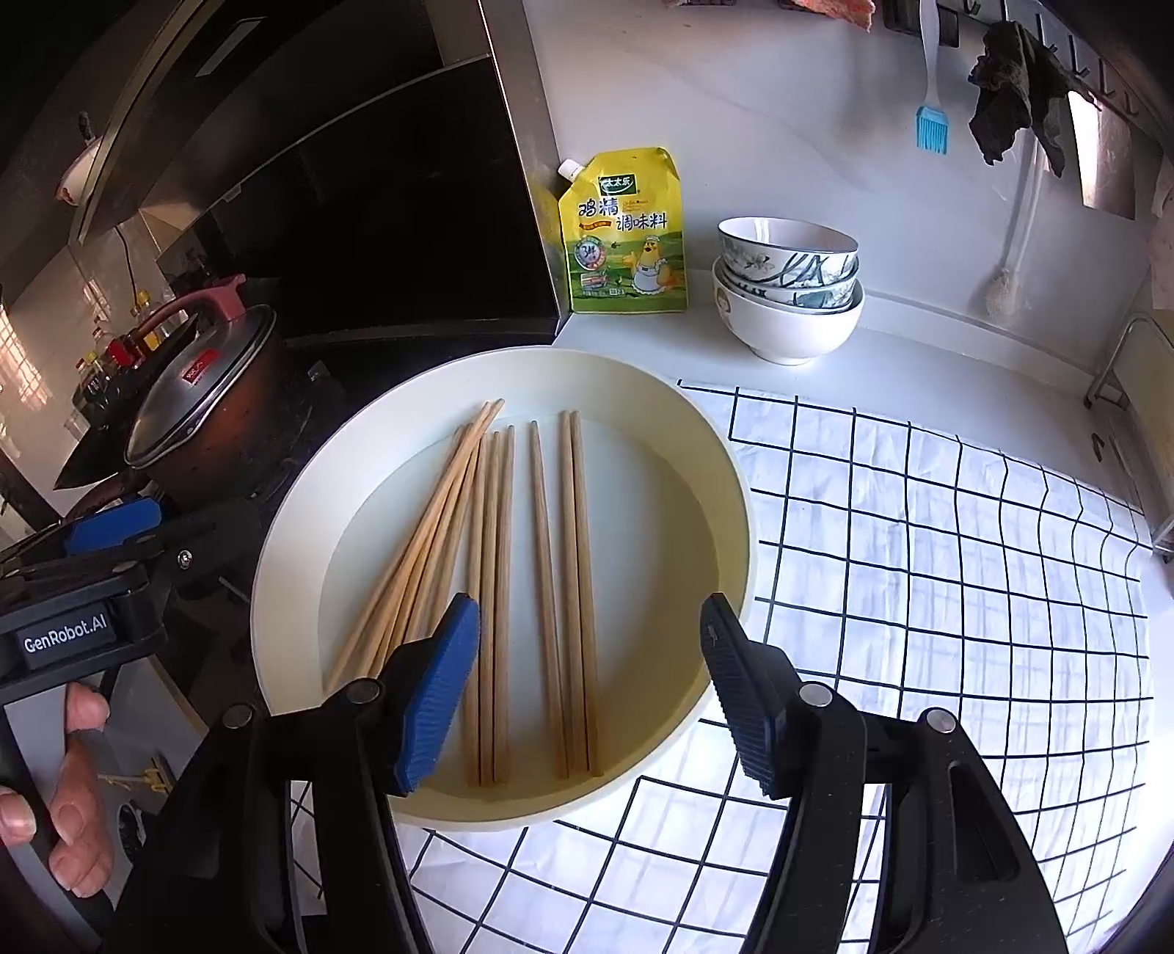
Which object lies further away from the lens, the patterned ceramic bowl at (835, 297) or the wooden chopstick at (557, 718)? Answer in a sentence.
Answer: The patterned ceramic bowl is more distant.
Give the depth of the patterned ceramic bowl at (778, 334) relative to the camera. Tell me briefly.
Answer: Looks like 12.5 in.
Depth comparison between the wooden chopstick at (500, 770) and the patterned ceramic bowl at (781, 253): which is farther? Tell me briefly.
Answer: Probably the patterned ceramic bowl.
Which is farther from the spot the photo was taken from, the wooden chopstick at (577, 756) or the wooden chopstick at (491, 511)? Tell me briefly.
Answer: Farther: the wooden chopstick at (491, 511)
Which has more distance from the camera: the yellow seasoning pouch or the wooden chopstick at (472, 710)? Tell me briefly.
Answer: Farther: the yellow seasoning pouch
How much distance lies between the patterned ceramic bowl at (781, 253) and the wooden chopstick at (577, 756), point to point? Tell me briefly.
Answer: Best guess: 13.1 in.
